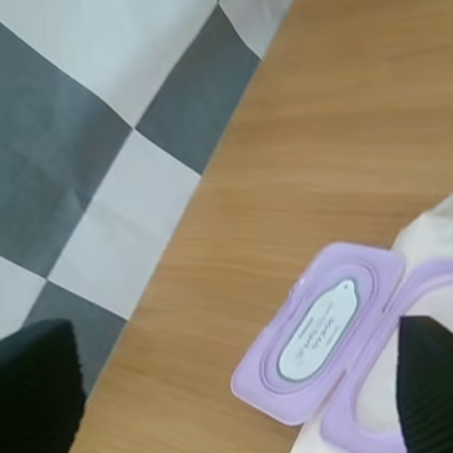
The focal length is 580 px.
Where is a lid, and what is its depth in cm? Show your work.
Pixel: (298, 357)
Endpoints: (262, 410), (378, 248)
Size in pixels = sqrt((378 - 262)**2 + (410 - 248)**2) = 199 px
Physical size ~ 11.0 cm
Distance = focal length * physical size / size in pixels = 580 * 11.0 / 199 = 32.1 cm
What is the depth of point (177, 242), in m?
0.528
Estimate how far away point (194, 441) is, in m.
0.400
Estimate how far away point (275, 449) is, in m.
0.365
